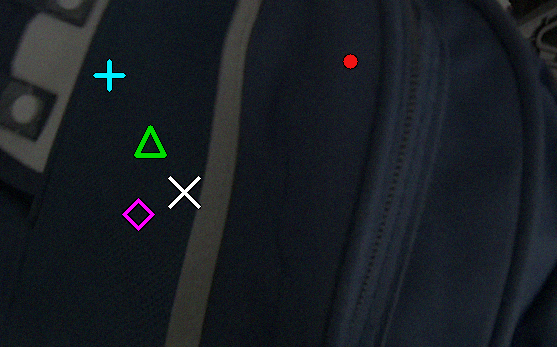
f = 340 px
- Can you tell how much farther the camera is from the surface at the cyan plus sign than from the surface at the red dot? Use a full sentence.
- Seen from the camera, the surface at the cyan plus sign lies further off than the surface at the red dot by about 2.2 inches.
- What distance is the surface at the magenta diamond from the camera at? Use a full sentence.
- From the look of it, the surface at the magenta diamond is 4.5 inches from the camera.
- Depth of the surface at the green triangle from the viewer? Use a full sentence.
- Seen from the camera, the surface at the green triangle lies at a depth of 4.7 inches.
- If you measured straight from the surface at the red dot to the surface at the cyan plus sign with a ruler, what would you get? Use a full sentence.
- From the surface at the red dot to the surface at the cyan plus sign it is 3.9 inches.
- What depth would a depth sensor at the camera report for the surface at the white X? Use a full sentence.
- The distance between the camera and the surface at the white X comes out to 4.3 inches.
